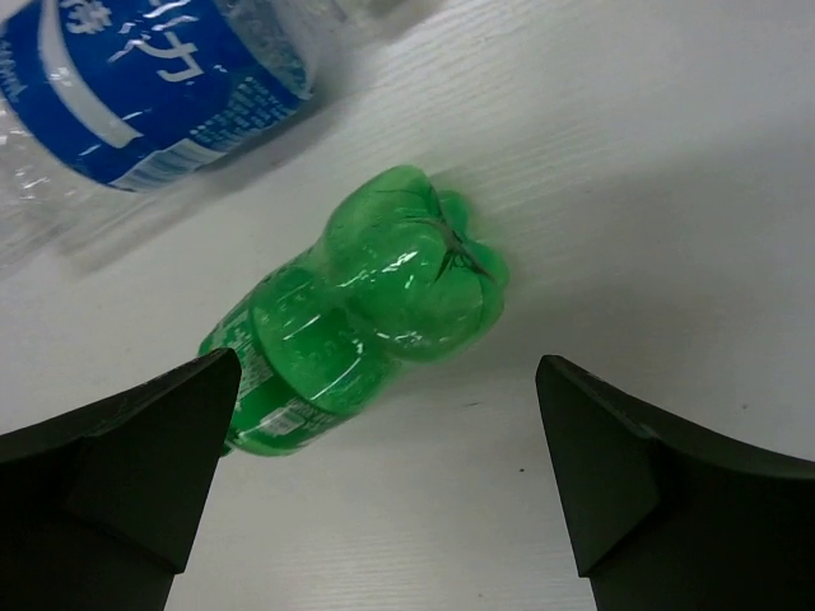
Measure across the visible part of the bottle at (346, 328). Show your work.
Physical span ~ 5.2 cm
Endpoints: (300, 255), (383, 386)
Apparent span = sqrt((383 - 300)**2 + (386 - 255)**2) = 155 px
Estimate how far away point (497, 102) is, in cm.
16.6
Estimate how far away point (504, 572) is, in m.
0.250
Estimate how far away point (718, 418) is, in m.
0.191
